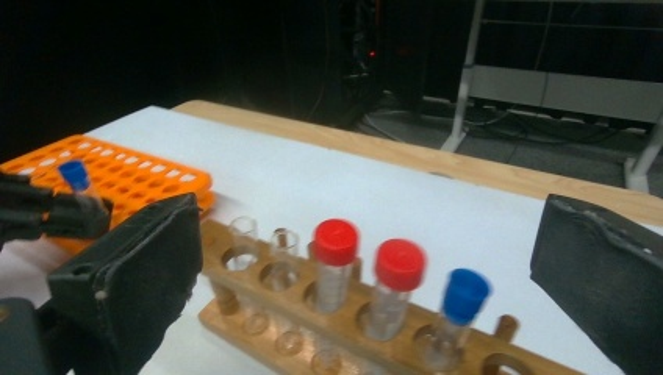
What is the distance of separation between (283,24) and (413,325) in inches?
62.47

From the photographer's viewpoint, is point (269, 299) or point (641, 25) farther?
point (641, 25)

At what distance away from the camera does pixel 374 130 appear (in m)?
1.920

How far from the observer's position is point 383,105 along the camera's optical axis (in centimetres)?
220.2

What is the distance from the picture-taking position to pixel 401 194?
0.390 metres

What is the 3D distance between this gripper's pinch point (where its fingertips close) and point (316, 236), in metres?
0.044

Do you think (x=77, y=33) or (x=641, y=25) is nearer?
(x=77, y=33)

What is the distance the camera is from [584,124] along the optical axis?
184.9 centimetres

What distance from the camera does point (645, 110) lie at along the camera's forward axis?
1.342 meters

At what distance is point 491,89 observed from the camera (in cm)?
158.7

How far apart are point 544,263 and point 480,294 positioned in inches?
2.11

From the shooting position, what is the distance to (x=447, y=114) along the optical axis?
6.703 ft

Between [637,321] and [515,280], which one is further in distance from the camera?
[515,280]

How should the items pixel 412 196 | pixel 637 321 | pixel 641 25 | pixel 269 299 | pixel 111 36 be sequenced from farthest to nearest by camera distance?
1. pixel 641 25
2. pixel 111 36
3. pixel 412 196
4. pixel 269 299
5. pixel 637 321

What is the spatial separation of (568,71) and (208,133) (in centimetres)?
176.7

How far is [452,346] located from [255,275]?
4.23 inches

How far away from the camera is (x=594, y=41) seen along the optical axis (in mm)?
1508

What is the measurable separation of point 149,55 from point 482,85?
146.0 cm

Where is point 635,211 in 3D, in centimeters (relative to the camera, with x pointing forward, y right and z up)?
(37.6, 34.0, -2.8)

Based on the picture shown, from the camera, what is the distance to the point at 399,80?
6.289 feet

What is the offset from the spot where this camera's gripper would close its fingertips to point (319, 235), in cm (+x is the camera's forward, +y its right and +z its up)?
(3.8, -1.4, -1.5)

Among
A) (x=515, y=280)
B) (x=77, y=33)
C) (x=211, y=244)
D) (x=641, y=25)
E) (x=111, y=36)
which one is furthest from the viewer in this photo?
(x=641, y=25)

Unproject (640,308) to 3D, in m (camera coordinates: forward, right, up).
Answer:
(0.060, 0.055, -0.022)

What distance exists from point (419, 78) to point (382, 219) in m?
1.454

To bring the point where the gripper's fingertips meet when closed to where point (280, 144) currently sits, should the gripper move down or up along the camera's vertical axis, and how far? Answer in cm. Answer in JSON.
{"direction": "up", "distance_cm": 6.9}

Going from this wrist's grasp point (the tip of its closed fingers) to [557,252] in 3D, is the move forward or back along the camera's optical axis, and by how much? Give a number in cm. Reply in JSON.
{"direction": "back", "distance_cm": 3.5}

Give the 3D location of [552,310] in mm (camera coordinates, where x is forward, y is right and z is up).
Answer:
(261, 171, -95)
